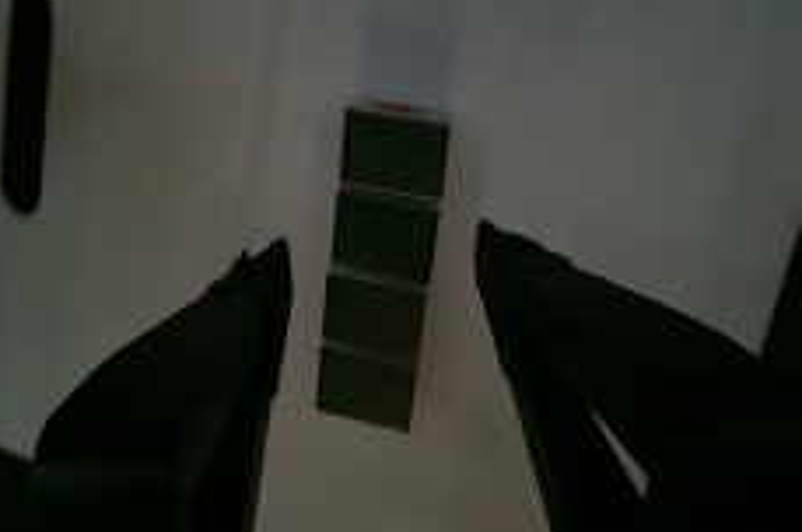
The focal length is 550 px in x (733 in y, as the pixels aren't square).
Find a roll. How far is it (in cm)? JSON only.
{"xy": [379, 257], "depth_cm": 19.8}
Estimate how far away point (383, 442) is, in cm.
22.7
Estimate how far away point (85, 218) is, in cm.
23.3
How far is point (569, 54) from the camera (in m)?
0.20
